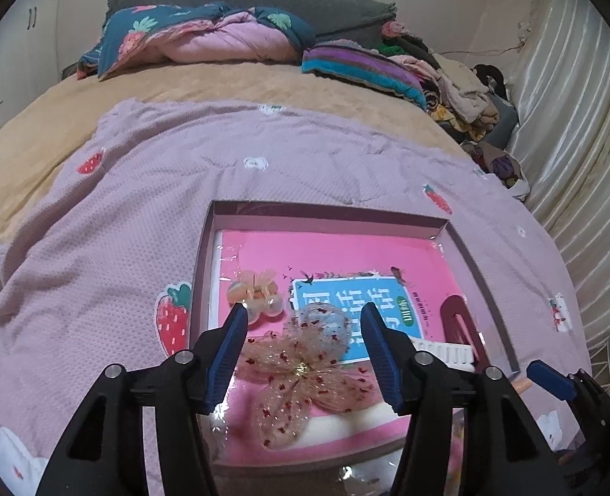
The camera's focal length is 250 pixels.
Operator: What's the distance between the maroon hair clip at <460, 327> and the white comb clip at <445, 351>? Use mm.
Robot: 62 mm
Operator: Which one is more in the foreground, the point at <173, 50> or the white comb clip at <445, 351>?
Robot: The white comb clip at <445, 351>
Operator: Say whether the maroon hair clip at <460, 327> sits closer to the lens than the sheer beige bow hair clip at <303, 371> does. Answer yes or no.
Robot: No
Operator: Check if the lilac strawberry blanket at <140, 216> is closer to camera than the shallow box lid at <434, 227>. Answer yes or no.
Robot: Yes
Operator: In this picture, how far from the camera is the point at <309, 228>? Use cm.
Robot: 27.4 cm
